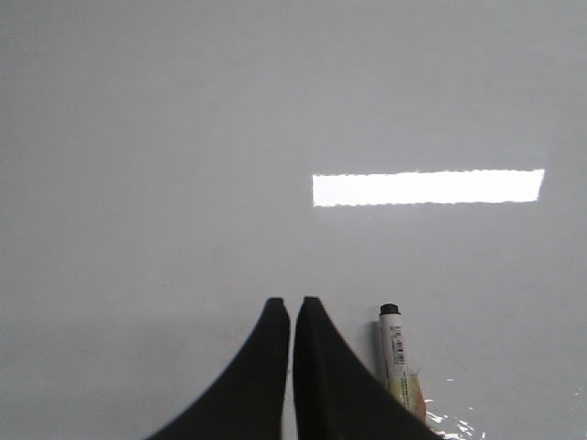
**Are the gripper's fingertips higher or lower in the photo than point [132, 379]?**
The gripper's fingertips are higher in the photo.

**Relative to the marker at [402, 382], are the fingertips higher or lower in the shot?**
In the shot, the fingertips appear higher than the marker at [402, 382].

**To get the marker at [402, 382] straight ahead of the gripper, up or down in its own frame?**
The gripper should go down.

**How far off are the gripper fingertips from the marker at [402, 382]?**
About 9.0 inches from the marker at [402, 382].

